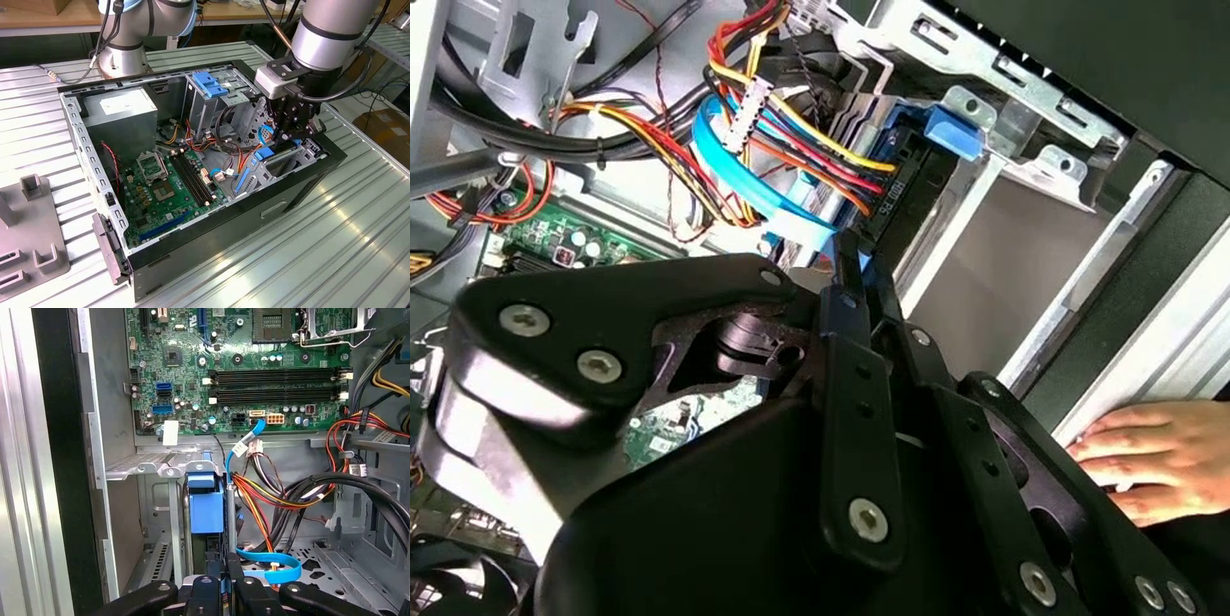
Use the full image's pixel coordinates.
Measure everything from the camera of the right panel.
Depth of point <488, 215> from the viewer? Measure in cm. Answer in a sentence.
Answer: Seen from the camera, point <488, 215> lies at a depth of 26 centimeters.
Between point <1201, 81> and the dark disk at <903, 192>, how far is it? Measure in cm. Answer in a sentence.
Answer: The dark disk at <903, 192> and point <1201, 81> sit about 8 centimeters from each other.
Estimate depth: the dark disk at <903, 192>. Measure in cm. Answer in a sentence.
Answer: The range from the camera to the dark disk at <903, 192> is 16 centimeters.
Please identify which of point <512, 92> and point <1073, 530> is nearest the camera. Answer in a sentence.
Answer: In the comparison between point <512, 92> and point <1073, 530>, the closer to the camera is point <1073, 530>.
